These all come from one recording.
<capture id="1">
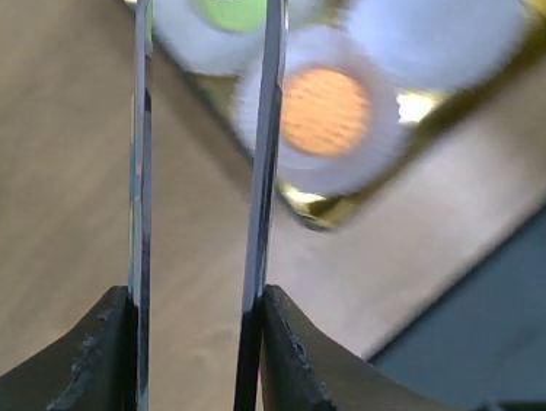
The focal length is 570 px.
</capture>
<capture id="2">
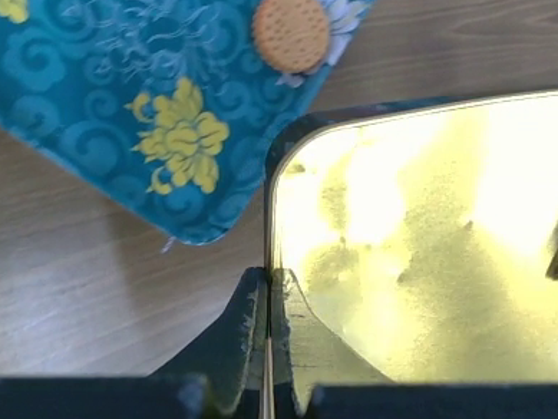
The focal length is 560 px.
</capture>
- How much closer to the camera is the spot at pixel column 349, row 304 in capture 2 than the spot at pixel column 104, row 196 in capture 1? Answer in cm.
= 14.6
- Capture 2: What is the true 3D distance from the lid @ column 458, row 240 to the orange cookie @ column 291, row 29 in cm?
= 18.6
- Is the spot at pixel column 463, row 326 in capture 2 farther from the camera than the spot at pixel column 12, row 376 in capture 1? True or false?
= True
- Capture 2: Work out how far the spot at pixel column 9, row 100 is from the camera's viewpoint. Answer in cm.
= 26.4
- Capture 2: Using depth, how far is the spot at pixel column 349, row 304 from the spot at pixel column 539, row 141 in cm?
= 7.8
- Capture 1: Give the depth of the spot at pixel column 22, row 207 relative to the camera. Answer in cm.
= 31.6
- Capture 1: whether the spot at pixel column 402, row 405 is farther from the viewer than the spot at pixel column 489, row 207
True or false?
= False
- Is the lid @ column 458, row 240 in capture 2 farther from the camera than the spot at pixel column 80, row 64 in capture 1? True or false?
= False
